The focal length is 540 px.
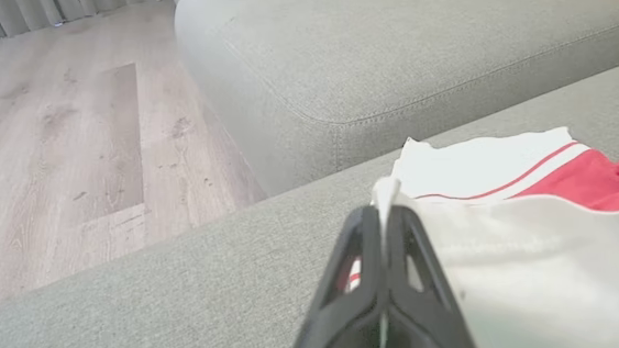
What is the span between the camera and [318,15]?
2.851 feet

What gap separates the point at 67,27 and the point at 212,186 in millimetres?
2437

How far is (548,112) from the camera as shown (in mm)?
429

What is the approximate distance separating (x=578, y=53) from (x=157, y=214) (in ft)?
2.88

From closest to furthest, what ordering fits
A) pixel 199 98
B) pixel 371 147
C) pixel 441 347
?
pixel 441 347
pixel 371 147
pixel 199 98

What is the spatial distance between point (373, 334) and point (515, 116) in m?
0.41

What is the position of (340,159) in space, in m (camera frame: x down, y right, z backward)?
(-0.016, 0.035, -0.601)

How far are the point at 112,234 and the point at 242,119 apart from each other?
0.46m

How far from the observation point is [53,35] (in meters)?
3.06

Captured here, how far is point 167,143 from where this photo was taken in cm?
148.3

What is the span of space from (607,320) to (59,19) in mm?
3677

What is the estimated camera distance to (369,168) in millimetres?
432

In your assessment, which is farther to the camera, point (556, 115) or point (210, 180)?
point (210, 180)

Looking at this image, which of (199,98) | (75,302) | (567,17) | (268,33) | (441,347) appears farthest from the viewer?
(199,98)

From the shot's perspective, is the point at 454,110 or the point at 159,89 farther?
the point at 159,89

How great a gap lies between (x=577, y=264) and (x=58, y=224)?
4.152 feet

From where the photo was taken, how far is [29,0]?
3254mm

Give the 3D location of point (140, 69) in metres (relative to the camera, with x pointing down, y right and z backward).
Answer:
(-0.402, -0.640, -2.156)

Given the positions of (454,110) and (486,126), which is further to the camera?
(454,110)

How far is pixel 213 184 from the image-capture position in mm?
1233

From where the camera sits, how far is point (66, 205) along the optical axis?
4.294 ft

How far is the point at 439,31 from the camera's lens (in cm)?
69.6

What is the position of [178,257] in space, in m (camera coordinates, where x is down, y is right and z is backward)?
(0.058, -0.090, -0.387)
